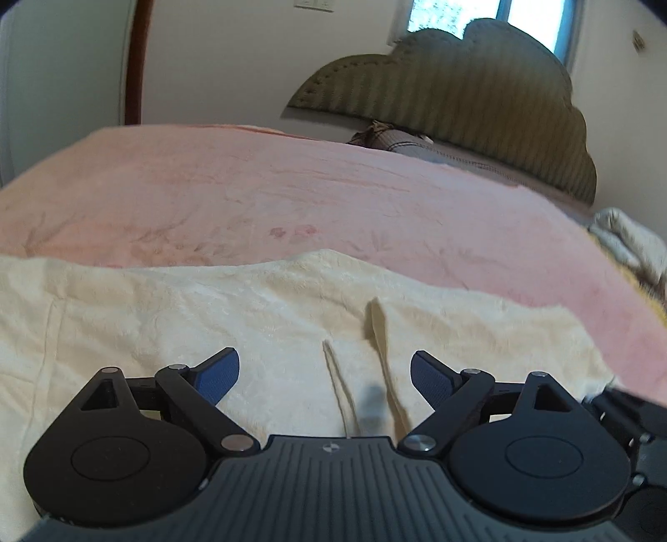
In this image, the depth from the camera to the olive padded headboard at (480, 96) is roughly 122 cm.
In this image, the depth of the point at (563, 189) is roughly 160 cm.
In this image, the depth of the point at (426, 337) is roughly 20 cm.
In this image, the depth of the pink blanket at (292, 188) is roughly 40 cm.
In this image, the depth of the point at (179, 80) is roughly 109 cm.
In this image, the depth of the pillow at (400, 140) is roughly 108 cm.
